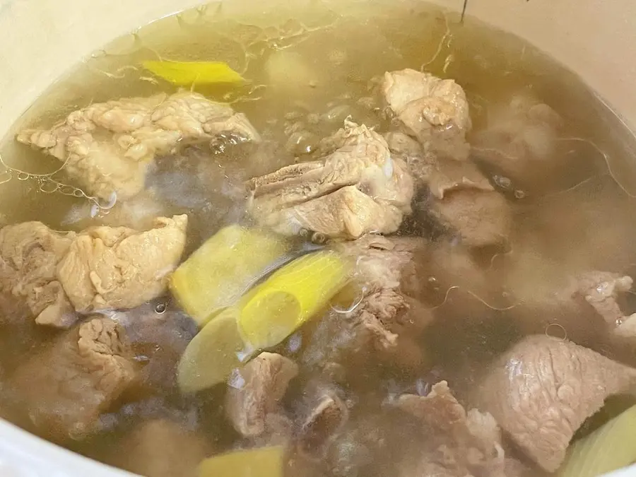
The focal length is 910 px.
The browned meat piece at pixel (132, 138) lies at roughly 28 cm from the camera.
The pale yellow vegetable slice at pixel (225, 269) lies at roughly 25 cm from the camera.
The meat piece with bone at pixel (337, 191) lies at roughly 26 cm from the camera.
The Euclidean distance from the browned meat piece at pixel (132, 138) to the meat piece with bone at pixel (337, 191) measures 7 cm.
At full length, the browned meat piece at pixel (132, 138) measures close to 7 cm.
